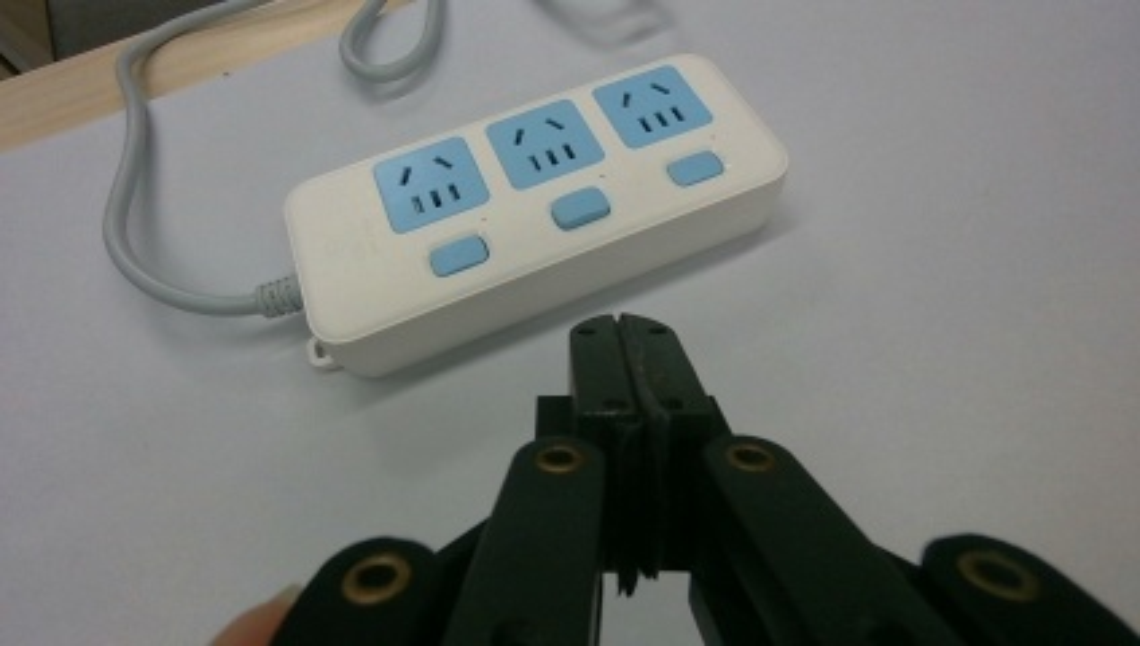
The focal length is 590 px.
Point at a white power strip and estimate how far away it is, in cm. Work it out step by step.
Pixel: (479, 224)
Endpoints: (301, 292), (765, 129)
Span in the image = sqrt((765 - 301)^2 + (292 - 129)^2) = 492 px
Real span: about 16.5 cm
Distance = focal length * real span / span in the image = 590 * 16.5 / 492 = 19.8 cm
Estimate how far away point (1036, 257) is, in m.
0.209
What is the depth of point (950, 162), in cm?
23.2
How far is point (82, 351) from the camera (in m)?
0.212
